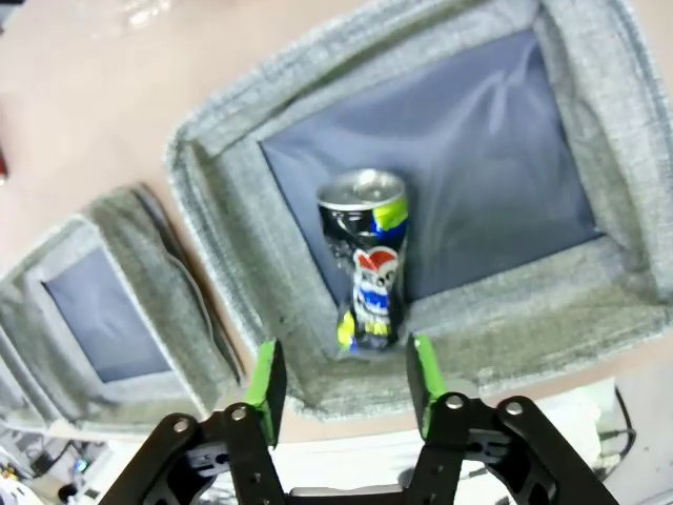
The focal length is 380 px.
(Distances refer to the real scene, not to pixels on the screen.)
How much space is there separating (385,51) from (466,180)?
10.2cm

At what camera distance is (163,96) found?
280mm

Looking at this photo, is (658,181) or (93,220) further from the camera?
(93,220)

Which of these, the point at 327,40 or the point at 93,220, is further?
the point at 93,220

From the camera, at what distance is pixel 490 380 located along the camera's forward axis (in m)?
0.21

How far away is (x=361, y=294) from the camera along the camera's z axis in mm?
247

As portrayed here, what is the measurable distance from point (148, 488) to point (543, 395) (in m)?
0.34

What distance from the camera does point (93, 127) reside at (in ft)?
1.00

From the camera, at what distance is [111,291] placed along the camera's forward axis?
371mm

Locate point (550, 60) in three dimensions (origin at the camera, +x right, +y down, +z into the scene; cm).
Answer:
(13.9, -12.9, 19.3)

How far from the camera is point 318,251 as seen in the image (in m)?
0.29

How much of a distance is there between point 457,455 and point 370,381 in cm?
18.2

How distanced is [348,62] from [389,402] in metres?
0.21

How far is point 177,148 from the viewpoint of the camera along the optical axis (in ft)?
0.73

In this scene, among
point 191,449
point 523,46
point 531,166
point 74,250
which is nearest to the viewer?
point 191,449

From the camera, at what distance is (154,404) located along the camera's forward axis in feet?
1.32

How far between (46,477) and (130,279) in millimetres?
2379

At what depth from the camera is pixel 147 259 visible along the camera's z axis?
289 millimetres

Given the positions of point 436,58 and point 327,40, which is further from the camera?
point 436,58

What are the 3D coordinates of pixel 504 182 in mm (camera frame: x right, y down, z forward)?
(118, -56, 242)

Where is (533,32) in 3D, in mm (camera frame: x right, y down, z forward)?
(130, -150, 192)

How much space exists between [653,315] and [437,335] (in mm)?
162

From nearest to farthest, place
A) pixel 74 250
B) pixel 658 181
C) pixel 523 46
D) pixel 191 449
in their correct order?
pixel 191 449 < pixel 658 181 < pixel 523 46 < pixel 74 250
